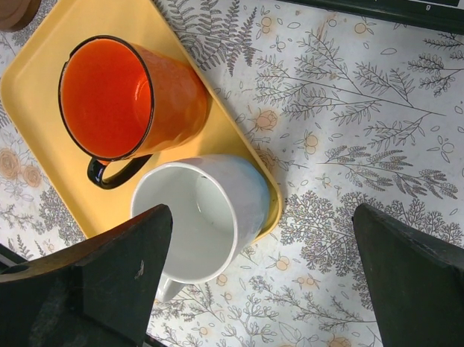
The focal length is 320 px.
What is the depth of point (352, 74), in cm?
26.1
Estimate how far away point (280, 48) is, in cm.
27.5
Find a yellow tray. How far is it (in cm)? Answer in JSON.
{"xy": [92, 12], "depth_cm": 32.2}
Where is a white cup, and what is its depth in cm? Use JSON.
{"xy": [215, 231], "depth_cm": 30.1}
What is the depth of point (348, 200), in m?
0.278
